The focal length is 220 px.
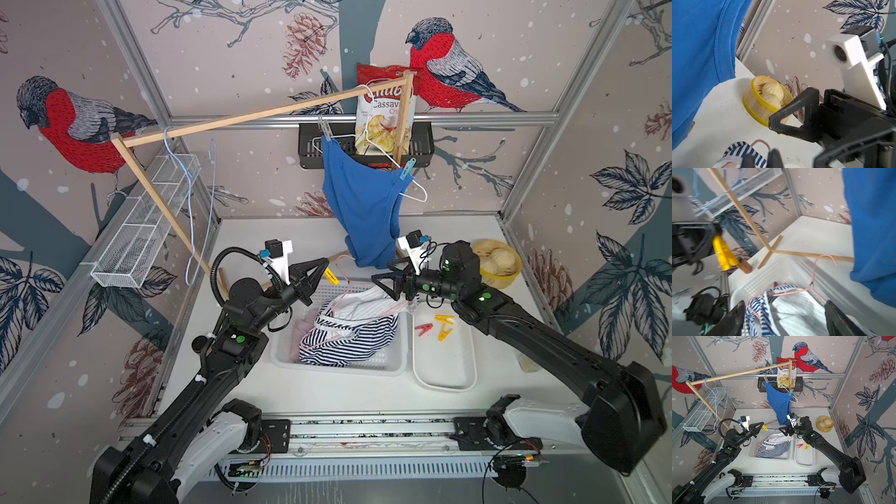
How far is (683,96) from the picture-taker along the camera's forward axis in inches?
12.88

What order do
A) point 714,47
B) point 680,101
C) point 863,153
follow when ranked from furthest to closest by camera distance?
point 680,101, point 714,47, point 863,153

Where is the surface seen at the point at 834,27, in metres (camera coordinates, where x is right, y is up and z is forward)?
(0.178, 0.193, 0.793)

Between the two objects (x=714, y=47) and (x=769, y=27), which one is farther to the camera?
(x=769, y=27)

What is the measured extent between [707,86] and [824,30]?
58.8cm

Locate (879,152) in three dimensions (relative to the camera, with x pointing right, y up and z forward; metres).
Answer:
(0.082, -0.053, 0.221)

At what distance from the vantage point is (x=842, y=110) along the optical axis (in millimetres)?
292

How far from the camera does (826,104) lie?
0.316 m

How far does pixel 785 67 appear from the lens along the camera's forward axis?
2.986ft

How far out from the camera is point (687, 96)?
1.066 ft

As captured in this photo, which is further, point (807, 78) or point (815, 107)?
point (807, 78)

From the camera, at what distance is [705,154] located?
0.502 m

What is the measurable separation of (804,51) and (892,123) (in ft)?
2.156

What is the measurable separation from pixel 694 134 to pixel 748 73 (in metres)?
0.401

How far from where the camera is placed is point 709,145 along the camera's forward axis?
524 millimetres

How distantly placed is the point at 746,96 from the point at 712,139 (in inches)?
7.84

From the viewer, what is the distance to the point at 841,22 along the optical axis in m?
0.780

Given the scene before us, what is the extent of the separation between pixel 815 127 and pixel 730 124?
0.354 metres

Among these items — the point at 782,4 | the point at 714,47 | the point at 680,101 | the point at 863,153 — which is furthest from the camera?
the point at 782,4

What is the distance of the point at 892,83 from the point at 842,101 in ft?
0.251

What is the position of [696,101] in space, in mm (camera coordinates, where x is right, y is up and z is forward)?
(-135, -24, 330)

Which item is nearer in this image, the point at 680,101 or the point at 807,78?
the point at 680,101

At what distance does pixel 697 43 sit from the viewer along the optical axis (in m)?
0.312
